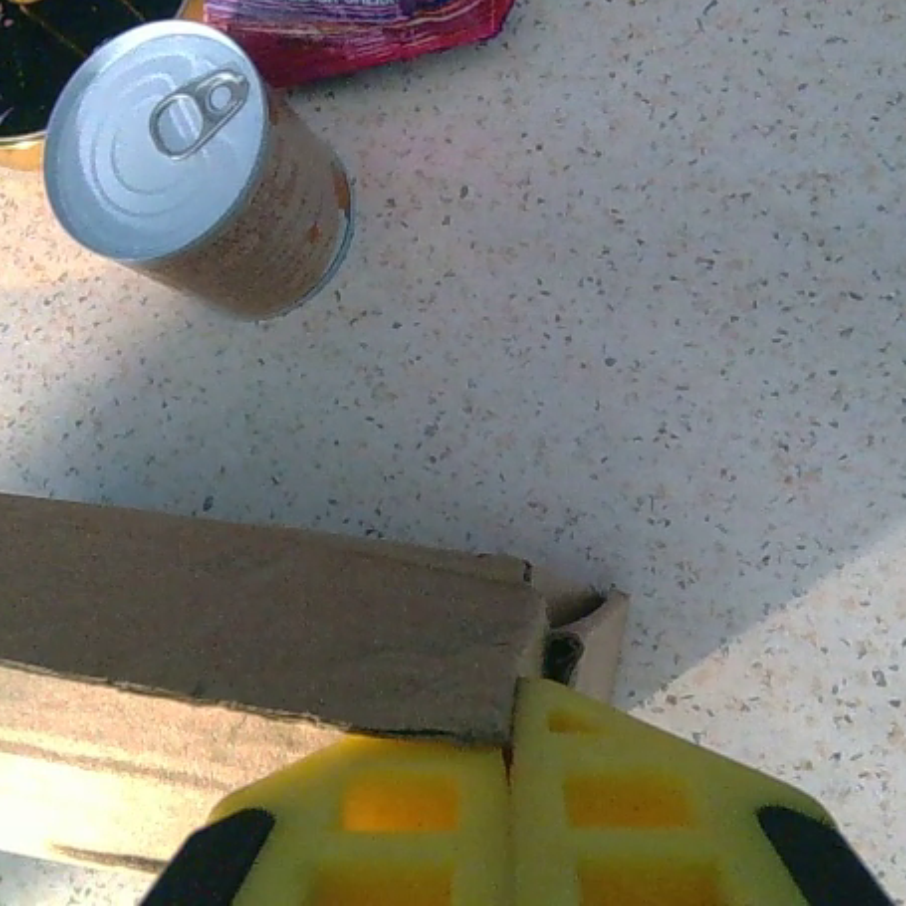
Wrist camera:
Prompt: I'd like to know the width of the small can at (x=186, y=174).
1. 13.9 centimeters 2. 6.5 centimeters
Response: 2.

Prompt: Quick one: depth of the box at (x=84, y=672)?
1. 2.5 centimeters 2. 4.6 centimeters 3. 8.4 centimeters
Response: 3.

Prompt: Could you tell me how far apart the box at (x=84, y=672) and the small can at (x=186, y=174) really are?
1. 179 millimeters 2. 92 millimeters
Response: 1.

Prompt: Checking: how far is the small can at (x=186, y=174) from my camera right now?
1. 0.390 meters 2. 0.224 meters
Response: 2.

